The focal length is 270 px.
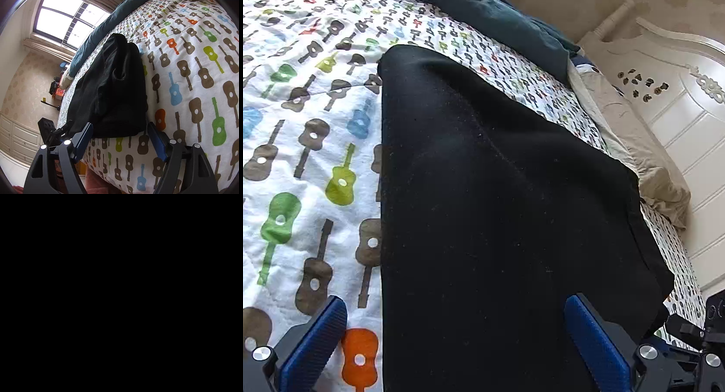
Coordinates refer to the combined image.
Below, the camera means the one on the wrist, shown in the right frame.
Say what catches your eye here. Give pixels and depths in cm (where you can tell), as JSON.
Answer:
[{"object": "beige cloth", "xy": [643, 166], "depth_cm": 52.5}, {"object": "black pants", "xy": [499, 223]}, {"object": "white carved bed board", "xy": [717, 158]}]

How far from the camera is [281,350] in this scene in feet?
0.17

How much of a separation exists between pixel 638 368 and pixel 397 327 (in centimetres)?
8.8

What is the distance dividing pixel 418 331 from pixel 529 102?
430 mm

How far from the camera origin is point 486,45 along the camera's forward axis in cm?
53.2

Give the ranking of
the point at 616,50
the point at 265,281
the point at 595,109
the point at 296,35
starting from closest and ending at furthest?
1. the point at 265,281
2. the point at 296,35
3. the point at 595,109
4. the point at 616,50

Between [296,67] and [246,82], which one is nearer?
[246,82]

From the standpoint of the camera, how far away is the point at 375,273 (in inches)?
4.64

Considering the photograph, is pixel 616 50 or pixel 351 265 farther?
pixel 616 50

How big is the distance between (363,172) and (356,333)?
0.09 meters

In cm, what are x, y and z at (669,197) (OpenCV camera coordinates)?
(50.0, -0.9, 59.0)

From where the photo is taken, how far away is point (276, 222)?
0.10 meters

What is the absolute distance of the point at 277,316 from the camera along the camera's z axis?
77 millimetres

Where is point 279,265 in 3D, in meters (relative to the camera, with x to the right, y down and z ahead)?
(-0.089, 0.029, 0.088)

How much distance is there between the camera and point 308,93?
0.498 ft

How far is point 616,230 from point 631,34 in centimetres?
138.7

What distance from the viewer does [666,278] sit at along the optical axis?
203 millimetres

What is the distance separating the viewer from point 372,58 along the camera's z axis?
23.0cm
